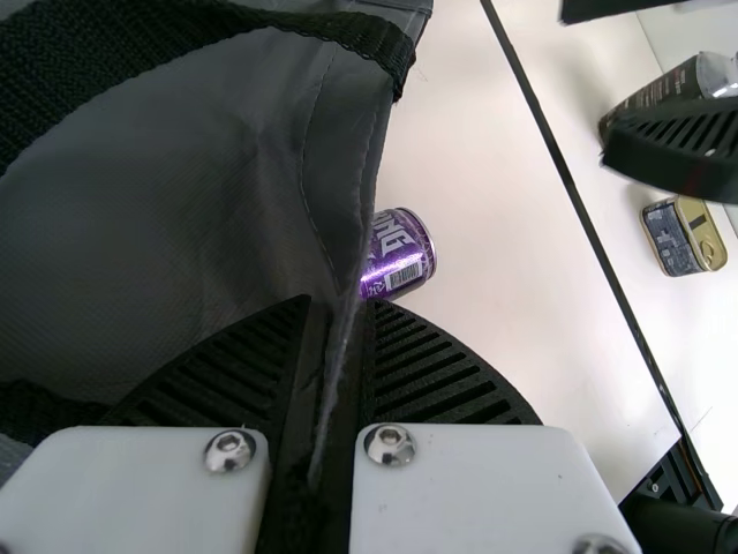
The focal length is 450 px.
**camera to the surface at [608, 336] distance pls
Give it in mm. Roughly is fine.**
Somewhere near 471 mm.

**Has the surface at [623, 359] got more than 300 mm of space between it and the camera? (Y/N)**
Y

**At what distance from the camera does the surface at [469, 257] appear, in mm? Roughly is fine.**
Close to 406 mm.

